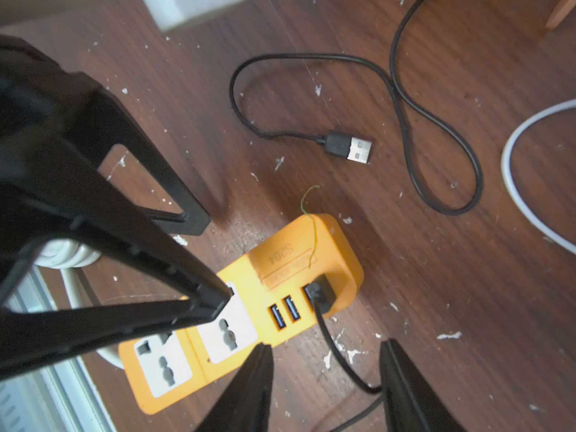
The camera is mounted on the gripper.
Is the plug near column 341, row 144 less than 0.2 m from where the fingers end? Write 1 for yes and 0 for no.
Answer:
1
